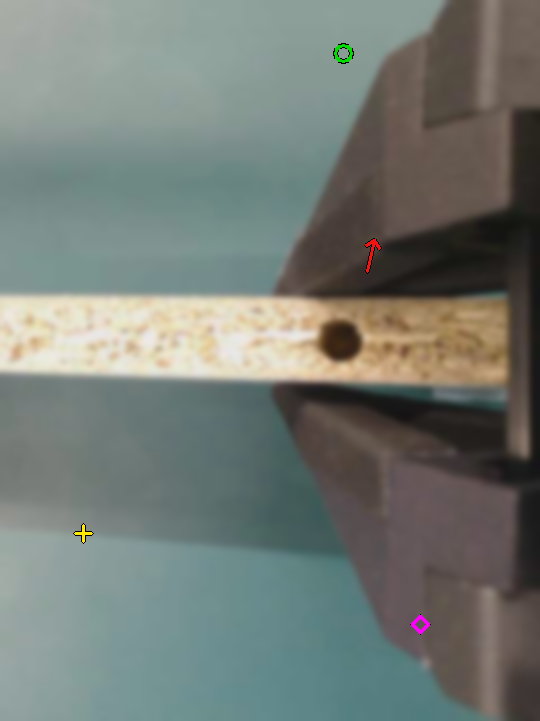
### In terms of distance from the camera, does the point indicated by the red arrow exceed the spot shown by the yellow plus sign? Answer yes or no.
No

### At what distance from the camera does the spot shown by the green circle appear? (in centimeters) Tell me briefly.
About 17.7 cm.

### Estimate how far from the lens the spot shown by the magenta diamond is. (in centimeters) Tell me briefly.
The spot shown by the magenta diamond sits about 7.6 cm away.

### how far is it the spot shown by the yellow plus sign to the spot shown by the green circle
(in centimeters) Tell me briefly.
Close to 13.8 cm.

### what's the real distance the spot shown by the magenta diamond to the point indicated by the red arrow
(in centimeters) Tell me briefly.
Close to 4.4 cm.

